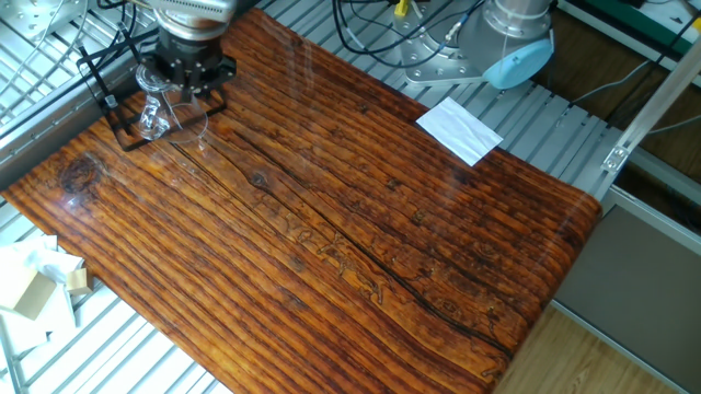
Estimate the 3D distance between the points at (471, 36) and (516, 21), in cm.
10.2
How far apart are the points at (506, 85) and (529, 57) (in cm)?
7.1
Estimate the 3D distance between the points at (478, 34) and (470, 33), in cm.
2.1
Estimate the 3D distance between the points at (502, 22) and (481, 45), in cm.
6.1
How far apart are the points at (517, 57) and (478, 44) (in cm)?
7.9
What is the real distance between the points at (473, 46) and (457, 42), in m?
0.050
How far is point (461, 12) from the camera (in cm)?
90.0
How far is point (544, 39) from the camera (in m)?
0.842
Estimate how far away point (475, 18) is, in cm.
88.2
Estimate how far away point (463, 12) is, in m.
0.897
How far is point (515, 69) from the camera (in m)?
0.856
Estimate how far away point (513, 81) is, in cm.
89.7
